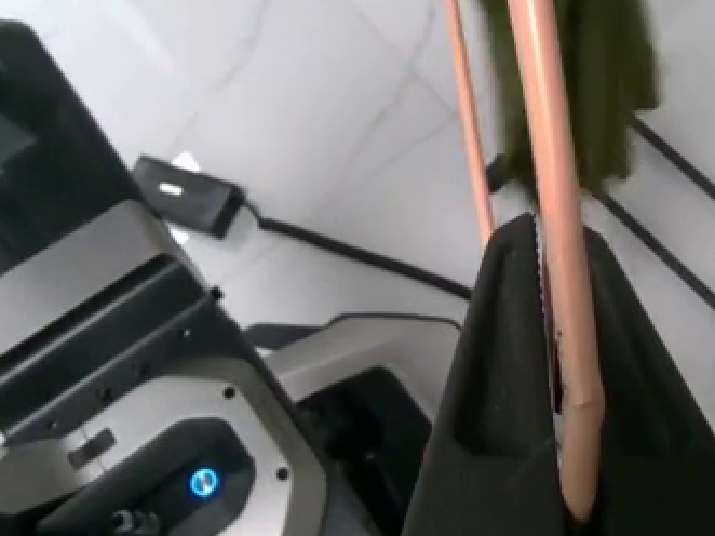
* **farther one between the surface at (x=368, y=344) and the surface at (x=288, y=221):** the surface at (x=288, y=221)
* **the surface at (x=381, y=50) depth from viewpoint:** 4.6 feet
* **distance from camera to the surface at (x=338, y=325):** 3.1 feet
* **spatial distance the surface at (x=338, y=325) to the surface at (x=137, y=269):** 1.6 feet
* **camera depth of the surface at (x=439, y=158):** 4.2 feet
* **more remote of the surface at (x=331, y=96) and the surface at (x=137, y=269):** the surface at (x=331, y=96)
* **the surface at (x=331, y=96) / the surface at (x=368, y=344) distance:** 2.1 feet
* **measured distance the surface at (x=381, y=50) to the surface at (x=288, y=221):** 1.3 feet
